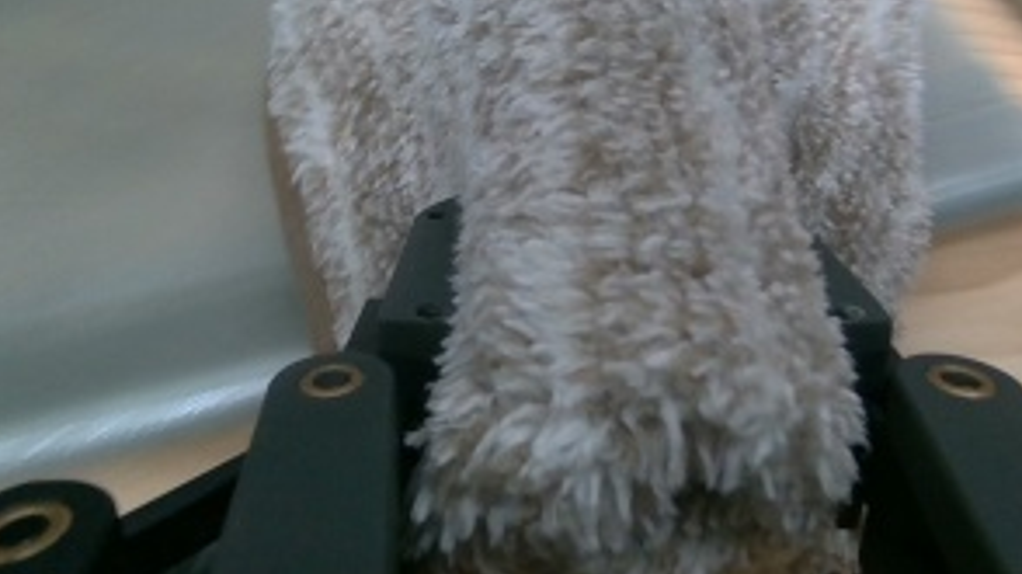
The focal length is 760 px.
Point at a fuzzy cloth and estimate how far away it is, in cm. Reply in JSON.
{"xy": [623, 151], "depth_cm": 8.0}
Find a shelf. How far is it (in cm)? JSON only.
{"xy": [15, 116], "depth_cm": 15.1}
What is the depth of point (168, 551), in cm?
6.5
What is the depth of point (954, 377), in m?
0.07
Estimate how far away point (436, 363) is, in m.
0.07
